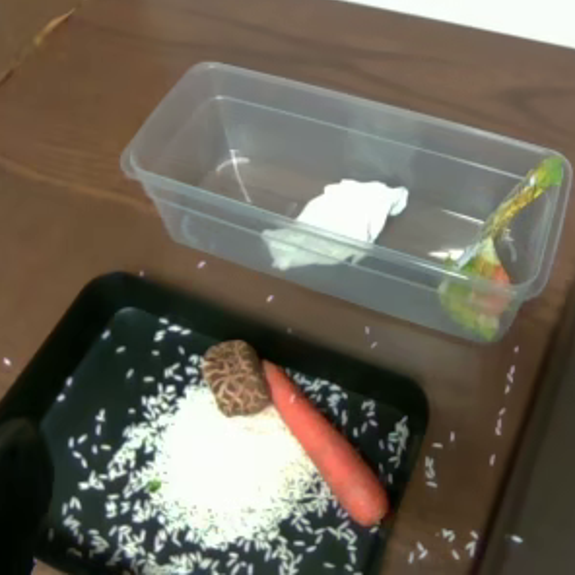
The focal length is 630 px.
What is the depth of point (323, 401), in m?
0.453
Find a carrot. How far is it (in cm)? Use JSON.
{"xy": [354, 484], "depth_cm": 39.5}
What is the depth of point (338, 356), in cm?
45.0
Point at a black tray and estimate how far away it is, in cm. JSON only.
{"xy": [121, 304], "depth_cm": 49.3}
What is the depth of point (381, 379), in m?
0.442
